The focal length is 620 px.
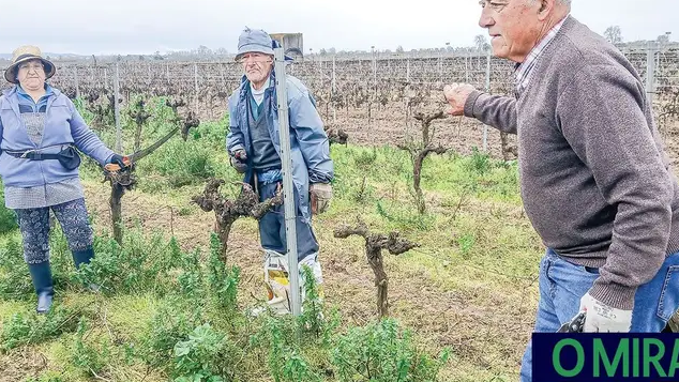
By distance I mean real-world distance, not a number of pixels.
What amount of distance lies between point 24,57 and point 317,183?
91.1 inches

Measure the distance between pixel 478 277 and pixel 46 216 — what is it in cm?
355

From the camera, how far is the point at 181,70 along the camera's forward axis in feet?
141

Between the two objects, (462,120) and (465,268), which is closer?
(465,268)

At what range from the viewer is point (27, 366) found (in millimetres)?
3888

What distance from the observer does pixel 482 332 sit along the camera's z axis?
14.2 feet

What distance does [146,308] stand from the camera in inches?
174

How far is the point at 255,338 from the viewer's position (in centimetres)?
339

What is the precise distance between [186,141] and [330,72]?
29.6 metres

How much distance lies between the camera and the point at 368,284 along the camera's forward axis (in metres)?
5.31

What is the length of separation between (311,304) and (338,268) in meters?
2.06

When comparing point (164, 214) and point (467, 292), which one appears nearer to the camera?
point (467, 292)

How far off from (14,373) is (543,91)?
3.58 meters

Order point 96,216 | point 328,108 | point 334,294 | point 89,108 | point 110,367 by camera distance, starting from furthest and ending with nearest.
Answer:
point 328,108
point 89,108
point 96,216
point 334,294
point 110,367

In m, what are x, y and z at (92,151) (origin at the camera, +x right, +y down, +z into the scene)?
(-1.87, -0.30, 4.69)

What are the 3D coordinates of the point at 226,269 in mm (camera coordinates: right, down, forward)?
(-821, 567, 4519)

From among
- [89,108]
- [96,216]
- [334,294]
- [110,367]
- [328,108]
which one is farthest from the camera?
[328,108]

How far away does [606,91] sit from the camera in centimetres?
159

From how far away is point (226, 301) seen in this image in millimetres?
3780

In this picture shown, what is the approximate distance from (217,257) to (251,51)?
1.30 metres

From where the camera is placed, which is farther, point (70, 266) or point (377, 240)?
point (70, 266)

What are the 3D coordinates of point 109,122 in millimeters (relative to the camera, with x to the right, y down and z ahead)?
(-5521, -1648, 14860)

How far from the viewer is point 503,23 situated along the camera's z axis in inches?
73.7
